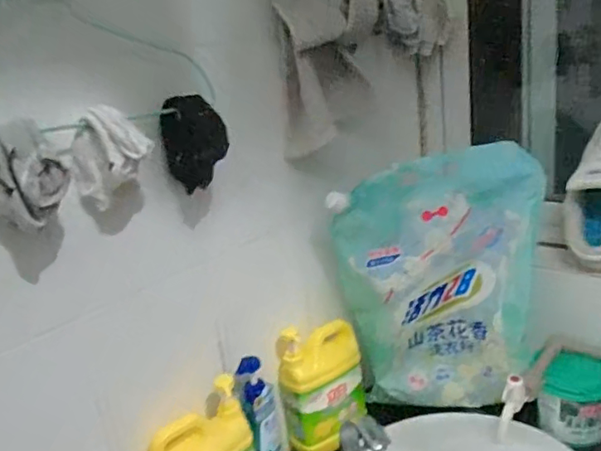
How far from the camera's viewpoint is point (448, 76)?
108.1cm

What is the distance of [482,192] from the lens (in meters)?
0.909

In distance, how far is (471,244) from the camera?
946mm

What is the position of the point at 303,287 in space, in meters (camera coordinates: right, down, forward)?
(0.006, 0.108, 0.956)

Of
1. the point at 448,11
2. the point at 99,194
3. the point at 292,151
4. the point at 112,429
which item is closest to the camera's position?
the point at 99,194

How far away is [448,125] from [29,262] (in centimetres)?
82.7

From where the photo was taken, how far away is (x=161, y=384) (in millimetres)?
793

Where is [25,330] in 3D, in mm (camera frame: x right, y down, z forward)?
(-319, 122, 638)

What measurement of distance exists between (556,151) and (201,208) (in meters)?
0.692

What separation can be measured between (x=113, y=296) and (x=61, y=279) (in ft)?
0.257

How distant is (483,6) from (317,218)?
0.500 meters

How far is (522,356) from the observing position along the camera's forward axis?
96.7 centimetres

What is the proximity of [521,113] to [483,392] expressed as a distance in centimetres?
53.5

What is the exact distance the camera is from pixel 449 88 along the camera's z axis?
3.576 feet

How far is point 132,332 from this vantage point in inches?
29.51

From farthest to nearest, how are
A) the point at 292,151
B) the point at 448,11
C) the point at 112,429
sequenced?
the point at 448,11 → the point at 292,151 → the point at 112,429

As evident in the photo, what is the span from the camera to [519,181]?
2.968 feet

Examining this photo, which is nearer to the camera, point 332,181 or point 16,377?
point 16,377

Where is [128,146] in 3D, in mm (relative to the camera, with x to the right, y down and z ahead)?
(-191, -88, 607)

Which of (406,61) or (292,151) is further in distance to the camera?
(406,61)

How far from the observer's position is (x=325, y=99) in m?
0.825

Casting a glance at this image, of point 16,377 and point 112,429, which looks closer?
point 16,377

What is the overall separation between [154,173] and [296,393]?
1.439ft
